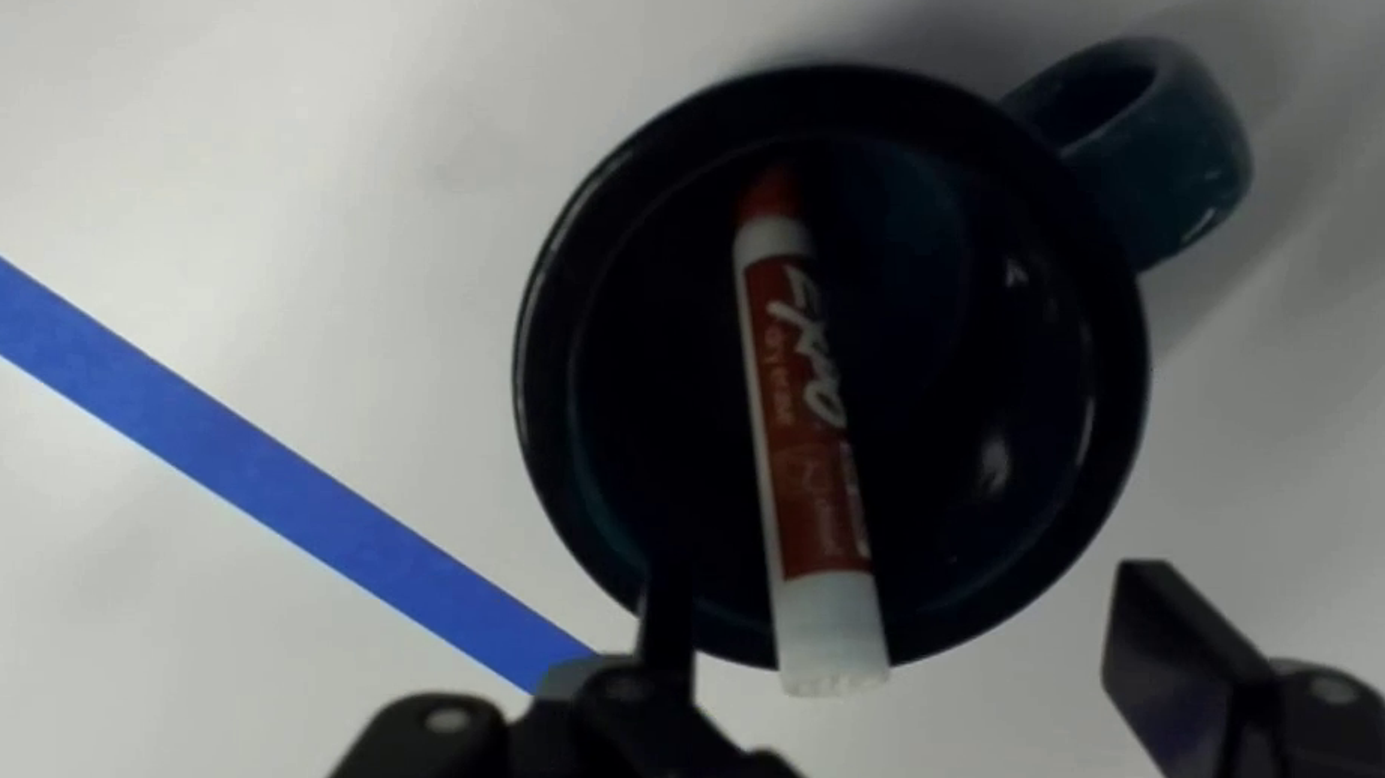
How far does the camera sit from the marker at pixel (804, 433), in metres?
Its depth is about 0.195m.

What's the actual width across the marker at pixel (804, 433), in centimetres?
Just about 1.7cm.

